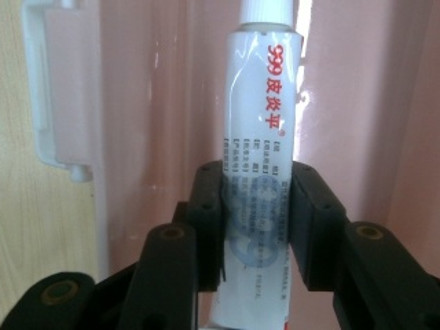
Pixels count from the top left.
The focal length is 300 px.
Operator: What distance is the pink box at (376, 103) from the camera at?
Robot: 18.8 cm.
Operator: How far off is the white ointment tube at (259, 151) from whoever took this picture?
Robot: 8.8 cm.
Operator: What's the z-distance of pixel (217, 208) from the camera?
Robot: 7.5 cm.
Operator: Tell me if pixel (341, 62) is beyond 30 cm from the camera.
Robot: Nope.
